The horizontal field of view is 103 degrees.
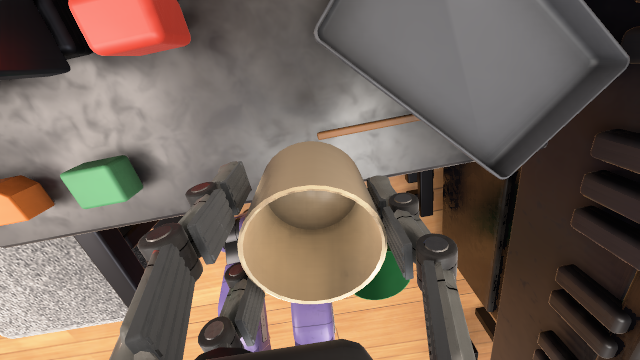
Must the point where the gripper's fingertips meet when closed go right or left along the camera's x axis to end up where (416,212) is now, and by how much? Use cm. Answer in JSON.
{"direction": "right", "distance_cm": 5.2}

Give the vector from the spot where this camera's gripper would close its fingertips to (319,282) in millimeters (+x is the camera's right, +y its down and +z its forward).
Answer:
(3, 41, 6)

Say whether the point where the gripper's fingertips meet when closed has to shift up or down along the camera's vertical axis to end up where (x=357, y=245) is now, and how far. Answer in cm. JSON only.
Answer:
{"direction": "down", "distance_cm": 2.0}

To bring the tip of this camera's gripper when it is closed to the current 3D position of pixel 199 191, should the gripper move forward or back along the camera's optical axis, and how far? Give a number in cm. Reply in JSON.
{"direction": "back", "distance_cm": 3.1}

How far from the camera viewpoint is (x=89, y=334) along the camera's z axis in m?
1.625

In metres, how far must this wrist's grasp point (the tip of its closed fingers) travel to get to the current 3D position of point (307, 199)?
0.044

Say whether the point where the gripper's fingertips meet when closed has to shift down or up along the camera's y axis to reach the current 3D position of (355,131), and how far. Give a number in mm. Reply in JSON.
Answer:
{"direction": "up", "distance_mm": 82}

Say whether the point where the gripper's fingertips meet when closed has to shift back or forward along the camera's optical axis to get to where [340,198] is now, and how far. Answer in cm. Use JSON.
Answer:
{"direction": "forward", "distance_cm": 4.4}

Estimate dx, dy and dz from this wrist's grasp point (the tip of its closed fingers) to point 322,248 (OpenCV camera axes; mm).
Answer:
(6, 28, 34)

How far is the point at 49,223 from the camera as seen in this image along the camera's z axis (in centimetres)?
36.7

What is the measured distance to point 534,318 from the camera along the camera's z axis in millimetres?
541

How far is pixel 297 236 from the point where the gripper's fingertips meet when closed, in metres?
0.051

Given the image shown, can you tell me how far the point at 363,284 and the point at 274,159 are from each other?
0.094 m

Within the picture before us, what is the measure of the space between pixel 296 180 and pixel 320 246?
8.3 cm

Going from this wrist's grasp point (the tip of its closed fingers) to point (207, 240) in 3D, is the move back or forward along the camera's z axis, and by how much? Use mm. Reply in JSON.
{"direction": "back", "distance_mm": 51}

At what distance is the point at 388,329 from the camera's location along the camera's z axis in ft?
5.568

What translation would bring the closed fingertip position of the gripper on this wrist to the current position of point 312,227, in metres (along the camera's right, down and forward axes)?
(-0.002, 0.016, 0.055)

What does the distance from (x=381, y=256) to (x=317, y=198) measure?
0.075m

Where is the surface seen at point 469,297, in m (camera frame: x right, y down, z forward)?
(0.922, 0.725, 1.590)

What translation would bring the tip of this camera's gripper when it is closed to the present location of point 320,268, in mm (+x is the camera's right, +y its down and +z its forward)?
(4, 36, 16)
